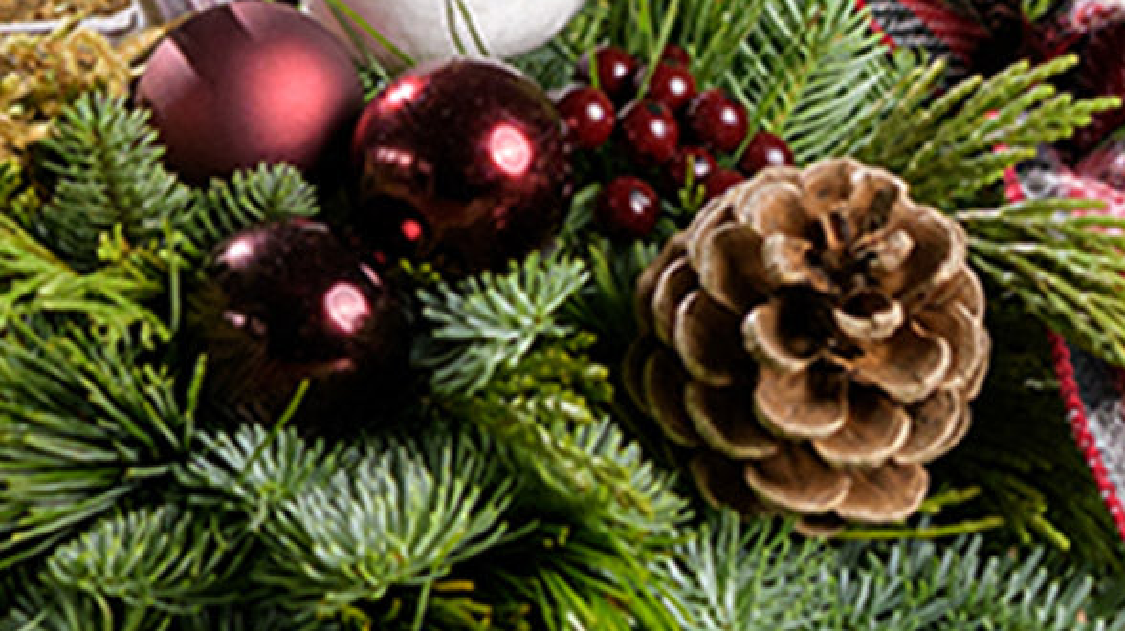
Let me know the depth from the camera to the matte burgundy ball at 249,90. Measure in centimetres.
64.8 centimetres
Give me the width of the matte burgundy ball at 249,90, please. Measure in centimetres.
3.4 centimetres
